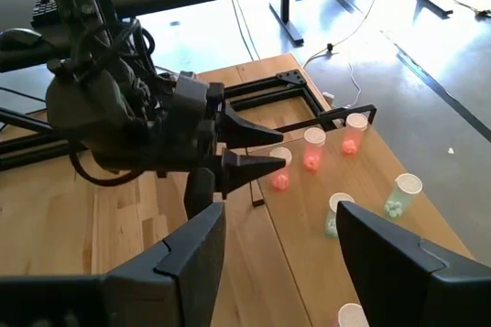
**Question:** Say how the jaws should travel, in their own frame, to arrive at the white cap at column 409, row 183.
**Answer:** right 0.153 m, down 0.078 m, forward 0.195 m

